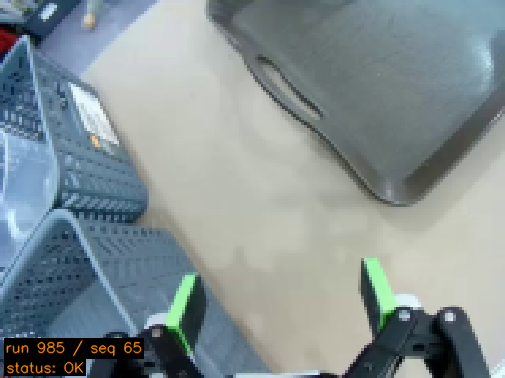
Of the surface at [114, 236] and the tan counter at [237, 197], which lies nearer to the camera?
the surface at [114, 236]

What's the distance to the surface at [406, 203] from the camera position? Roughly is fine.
0.19 m

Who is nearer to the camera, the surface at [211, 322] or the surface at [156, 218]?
the surface at [211, 322]

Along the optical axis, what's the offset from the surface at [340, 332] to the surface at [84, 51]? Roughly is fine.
1.37 m

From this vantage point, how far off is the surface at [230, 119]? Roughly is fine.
0.27 m

